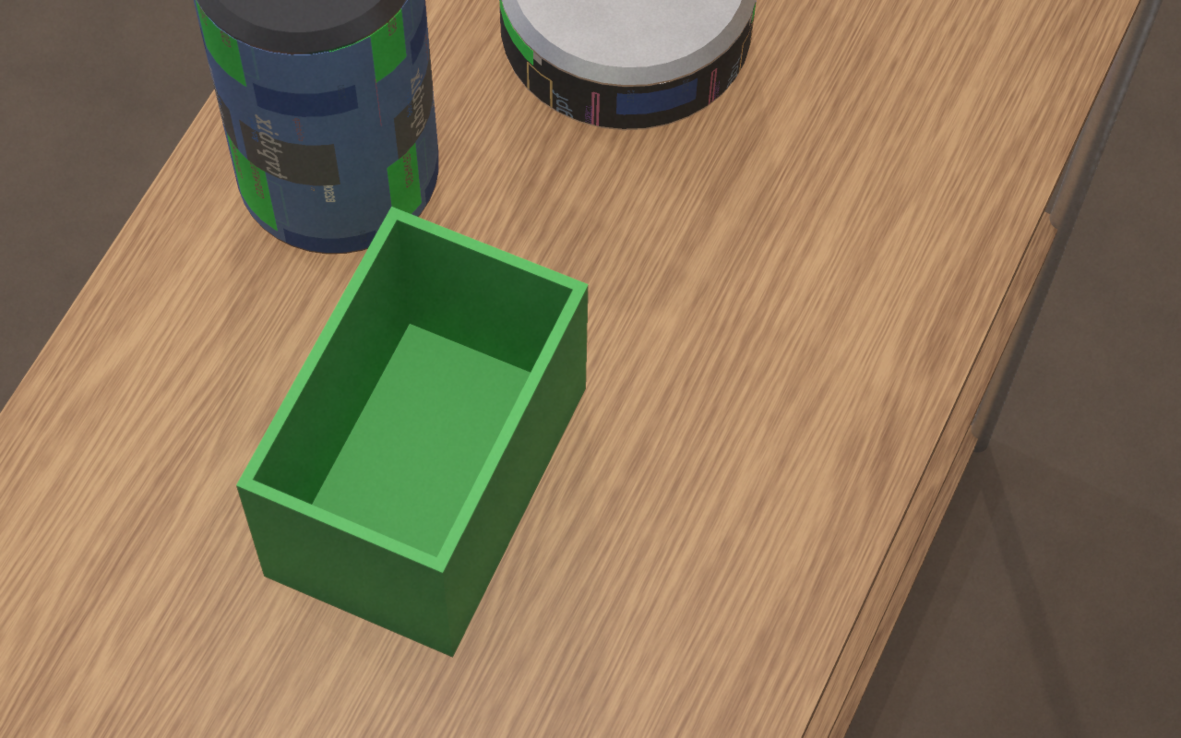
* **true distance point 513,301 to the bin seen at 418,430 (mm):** 57
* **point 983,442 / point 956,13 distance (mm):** 444
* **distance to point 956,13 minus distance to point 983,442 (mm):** -407
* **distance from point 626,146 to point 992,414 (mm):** 455
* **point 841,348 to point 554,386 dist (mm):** 108
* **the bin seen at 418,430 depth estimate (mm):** 726
